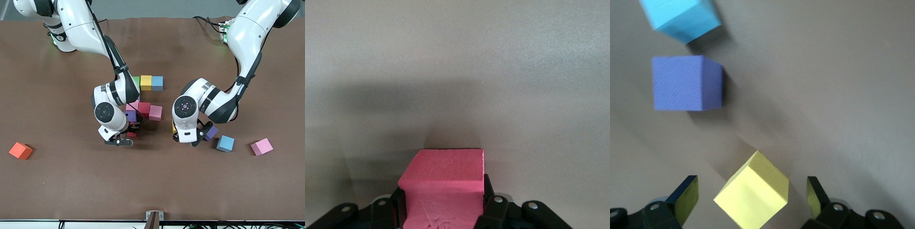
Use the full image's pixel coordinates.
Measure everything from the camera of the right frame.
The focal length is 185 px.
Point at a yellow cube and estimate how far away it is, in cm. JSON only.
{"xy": [751, 196], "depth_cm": 20.7}
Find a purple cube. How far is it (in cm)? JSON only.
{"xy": [686, 83], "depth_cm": 20.3}
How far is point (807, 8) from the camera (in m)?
0.233
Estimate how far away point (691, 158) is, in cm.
27.9
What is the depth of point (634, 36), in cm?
27.4
